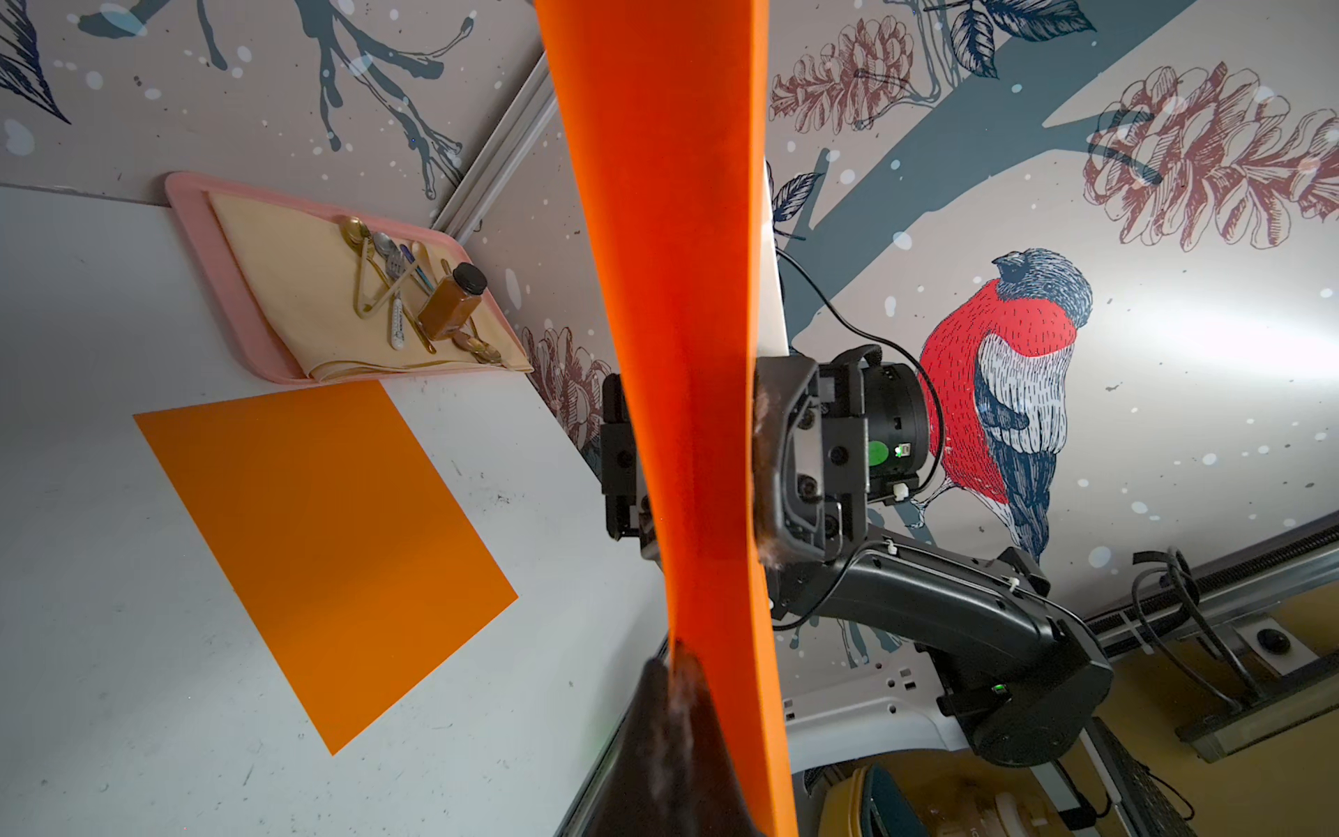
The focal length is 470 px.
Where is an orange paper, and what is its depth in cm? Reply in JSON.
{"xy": [360, 568], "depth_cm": 43.0}
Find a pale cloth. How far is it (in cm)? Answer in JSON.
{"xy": [295, 257], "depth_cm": 55.9}
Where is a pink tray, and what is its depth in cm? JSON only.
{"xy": [267, 356], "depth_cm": 47.1}
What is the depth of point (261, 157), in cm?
55.7
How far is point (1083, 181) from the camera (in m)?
0.518
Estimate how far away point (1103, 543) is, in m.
0.578
